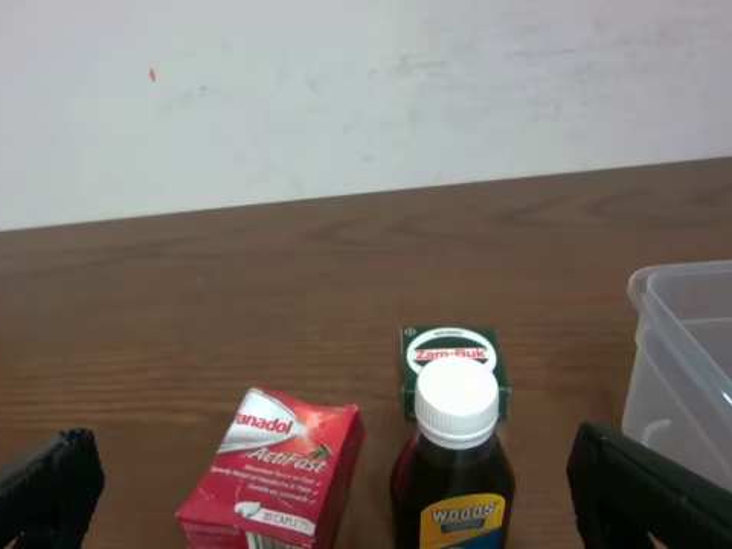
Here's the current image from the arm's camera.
Which of the point at [693, 505] or the point at [525, 447] is the shorter distance from the camera?
point at [693, 505]

What distance separates the point at [305, 205] from the camera (metres)? Digits only.
0.602

How far from the camera would you say the point at [382, 214] is (metres)? Digits only.
0.564

